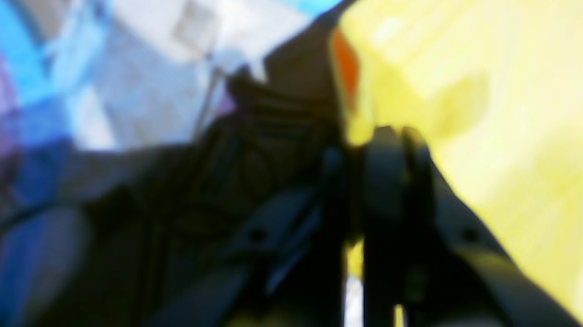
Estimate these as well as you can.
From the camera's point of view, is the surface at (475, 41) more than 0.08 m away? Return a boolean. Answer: True
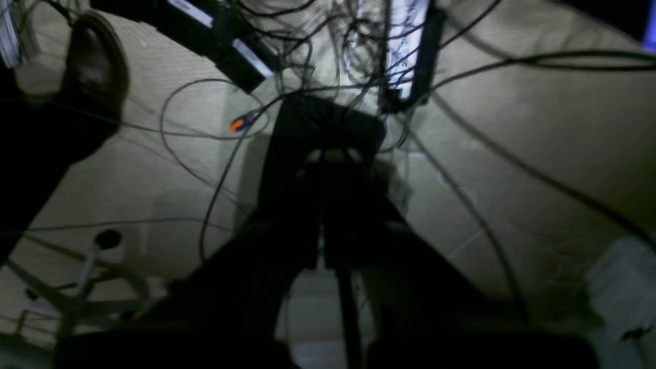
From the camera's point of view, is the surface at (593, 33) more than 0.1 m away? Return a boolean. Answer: True
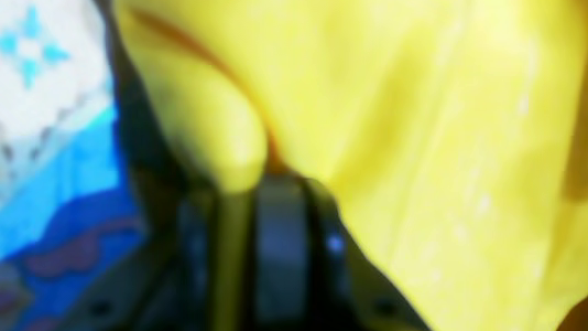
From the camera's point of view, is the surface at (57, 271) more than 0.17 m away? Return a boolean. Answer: False
